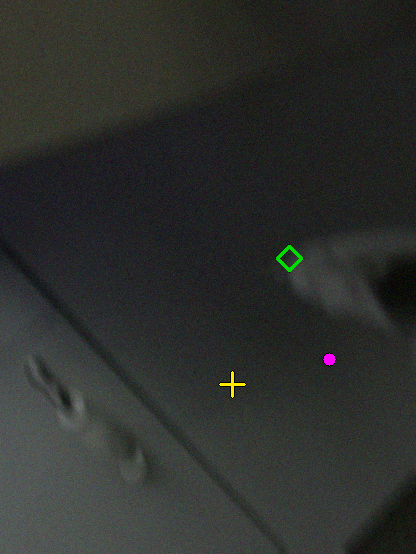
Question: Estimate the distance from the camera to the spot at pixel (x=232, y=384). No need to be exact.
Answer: The depth is 714 mm.

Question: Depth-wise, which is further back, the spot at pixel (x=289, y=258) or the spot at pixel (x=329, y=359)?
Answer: The spot at pixel (x=329, y=359) sits farther back.

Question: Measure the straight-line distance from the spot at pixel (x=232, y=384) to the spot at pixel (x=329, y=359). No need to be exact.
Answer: 105 mm

